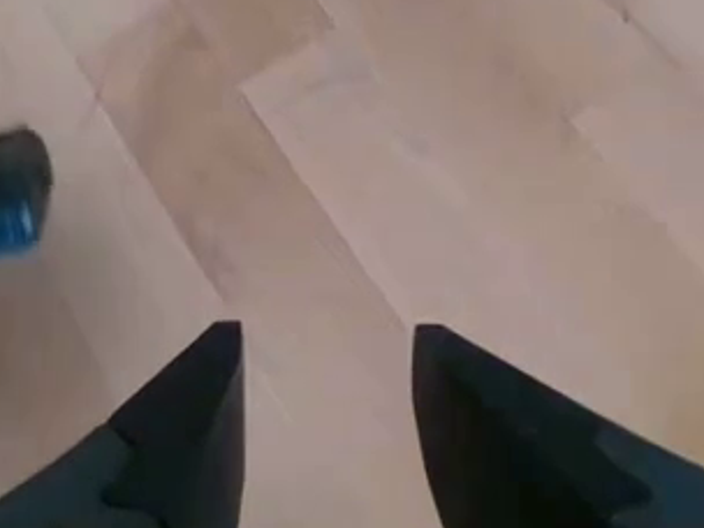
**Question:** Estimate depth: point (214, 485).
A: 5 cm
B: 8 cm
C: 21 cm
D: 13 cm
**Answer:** B

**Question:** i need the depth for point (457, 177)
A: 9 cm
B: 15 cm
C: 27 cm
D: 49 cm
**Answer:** C

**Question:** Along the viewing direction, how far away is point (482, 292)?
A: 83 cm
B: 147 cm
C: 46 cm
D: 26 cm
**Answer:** D

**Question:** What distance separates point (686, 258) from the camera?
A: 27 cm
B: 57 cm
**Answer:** A

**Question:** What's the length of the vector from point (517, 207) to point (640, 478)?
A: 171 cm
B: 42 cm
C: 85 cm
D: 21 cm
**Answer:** D

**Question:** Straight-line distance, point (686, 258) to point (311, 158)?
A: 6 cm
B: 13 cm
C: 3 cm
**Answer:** B

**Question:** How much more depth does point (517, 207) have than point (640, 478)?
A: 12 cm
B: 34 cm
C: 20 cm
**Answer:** C

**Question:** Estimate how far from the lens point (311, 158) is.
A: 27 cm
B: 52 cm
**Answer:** A

